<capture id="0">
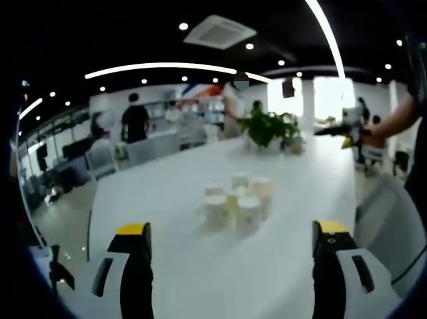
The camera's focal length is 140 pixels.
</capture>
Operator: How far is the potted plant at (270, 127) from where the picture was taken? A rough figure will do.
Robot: 81 cm
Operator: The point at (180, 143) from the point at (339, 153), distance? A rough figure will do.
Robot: 263 cm
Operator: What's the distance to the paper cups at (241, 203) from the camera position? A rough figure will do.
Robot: 32 cm
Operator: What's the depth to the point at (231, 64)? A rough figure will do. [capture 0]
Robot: 372 cm
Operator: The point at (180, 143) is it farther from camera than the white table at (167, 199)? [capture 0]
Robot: yep
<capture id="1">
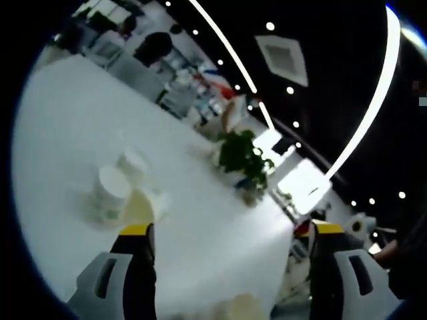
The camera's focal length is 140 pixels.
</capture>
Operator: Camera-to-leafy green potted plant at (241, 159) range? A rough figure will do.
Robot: 72 cm
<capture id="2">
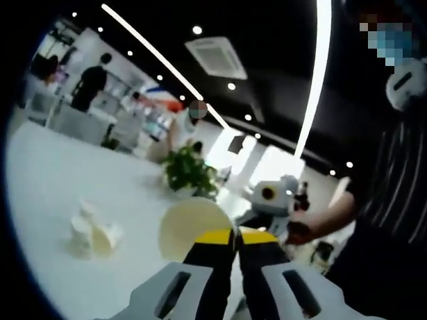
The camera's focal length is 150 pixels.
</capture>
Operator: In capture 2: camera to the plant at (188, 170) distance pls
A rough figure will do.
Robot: 79 cm
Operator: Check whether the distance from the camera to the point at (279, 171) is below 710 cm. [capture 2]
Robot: yep
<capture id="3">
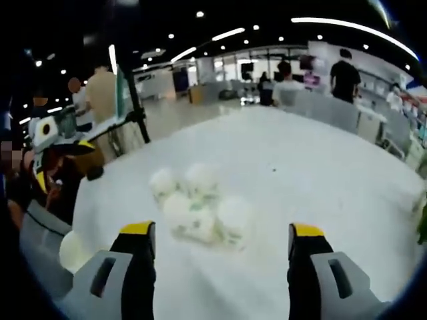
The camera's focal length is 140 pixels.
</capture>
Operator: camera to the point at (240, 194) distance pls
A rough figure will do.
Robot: 30 cm
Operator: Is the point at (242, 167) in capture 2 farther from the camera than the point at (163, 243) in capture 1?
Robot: yep
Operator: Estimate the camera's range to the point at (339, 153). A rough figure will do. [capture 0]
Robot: 82 cm
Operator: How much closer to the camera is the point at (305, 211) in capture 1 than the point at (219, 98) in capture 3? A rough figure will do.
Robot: 68 cm
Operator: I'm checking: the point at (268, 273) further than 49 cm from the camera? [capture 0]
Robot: nope
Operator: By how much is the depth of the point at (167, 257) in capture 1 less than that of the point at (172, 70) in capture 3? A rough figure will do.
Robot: 437 cm
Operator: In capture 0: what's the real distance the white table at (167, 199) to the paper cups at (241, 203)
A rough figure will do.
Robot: 31 cm
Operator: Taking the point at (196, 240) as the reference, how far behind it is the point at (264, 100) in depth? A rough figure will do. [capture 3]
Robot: 387 cm
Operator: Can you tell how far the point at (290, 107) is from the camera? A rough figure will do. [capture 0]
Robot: 448 cm
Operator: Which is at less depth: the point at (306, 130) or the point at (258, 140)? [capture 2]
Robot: the point at (306, 130)
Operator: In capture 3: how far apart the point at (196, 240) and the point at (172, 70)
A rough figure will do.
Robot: 609 cm
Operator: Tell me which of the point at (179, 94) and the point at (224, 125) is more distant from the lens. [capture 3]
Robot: the point at (179, 94)
